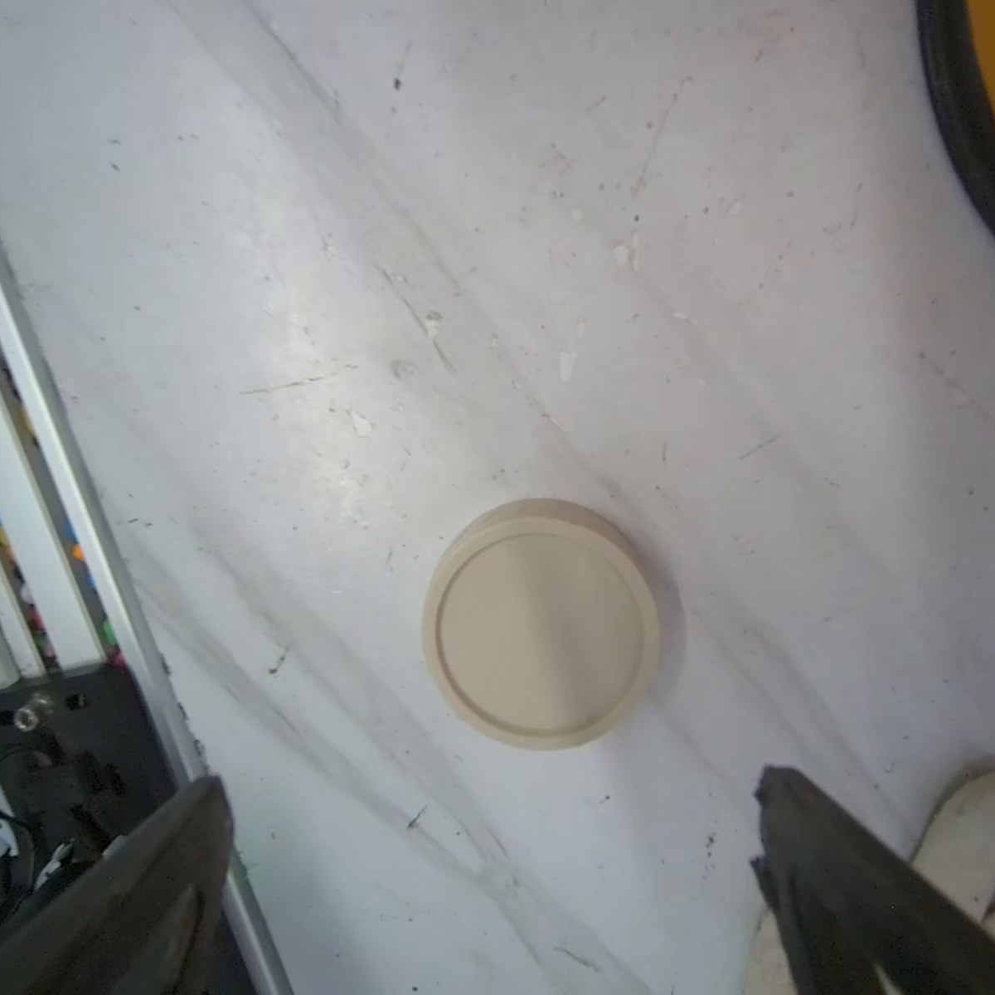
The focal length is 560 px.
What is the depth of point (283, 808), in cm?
23.5
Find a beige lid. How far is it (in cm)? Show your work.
Pixel: (539, 623)
Edges: (484, 516), (594, 737)
Span in the image = sqrt((594 - 484)^2 + (737 - 516)^2) = 247 px
True span: about 8.1 cm
Depth = focal length * true span / span in the image = 560 * 8.1 / 247 = 18.4 cm
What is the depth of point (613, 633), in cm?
18.6
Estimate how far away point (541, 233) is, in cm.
17.9
